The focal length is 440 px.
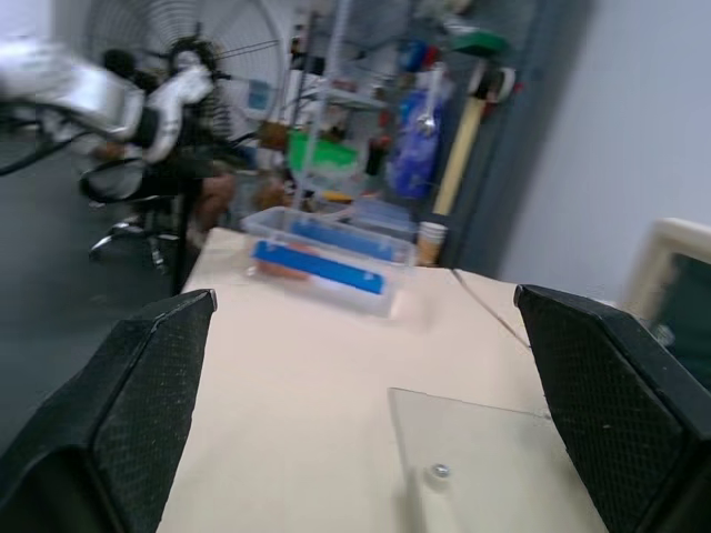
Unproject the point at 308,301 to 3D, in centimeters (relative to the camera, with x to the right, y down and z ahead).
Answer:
(-4.4, 3.9, 47.2)

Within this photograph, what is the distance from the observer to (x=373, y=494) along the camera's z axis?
242 millimetres

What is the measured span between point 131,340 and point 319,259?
38.7 cm

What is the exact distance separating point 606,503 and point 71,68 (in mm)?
445

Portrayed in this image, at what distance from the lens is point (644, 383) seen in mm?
63

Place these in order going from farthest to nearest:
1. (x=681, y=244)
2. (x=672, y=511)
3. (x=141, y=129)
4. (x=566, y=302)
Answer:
(x=141, y=129)
(x=681, y=244)
(x=566, y=302)
(x=672, y=511)

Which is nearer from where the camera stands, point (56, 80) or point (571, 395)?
point (571, 395)

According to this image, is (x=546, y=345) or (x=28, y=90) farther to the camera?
(x=28, y=90)

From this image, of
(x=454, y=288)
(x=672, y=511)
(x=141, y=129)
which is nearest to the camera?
(x=672, y=511)

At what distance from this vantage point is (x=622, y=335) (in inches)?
2.76

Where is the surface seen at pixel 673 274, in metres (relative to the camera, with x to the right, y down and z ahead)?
(0.207, 0.006, 0.277)

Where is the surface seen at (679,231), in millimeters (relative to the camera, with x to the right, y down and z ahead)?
(197, -20, 259)

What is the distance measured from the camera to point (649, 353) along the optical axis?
0.066 m

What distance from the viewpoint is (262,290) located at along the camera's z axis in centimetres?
47.0

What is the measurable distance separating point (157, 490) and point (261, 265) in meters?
0.460

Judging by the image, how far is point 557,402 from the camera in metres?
0.085

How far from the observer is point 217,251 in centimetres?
54.1

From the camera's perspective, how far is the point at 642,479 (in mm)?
62

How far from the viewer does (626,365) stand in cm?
6.6

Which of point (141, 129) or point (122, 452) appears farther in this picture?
point (141, 129)

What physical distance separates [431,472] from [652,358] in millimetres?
225

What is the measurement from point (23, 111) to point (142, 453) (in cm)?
40.3

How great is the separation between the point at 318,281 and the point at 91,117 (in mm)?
274
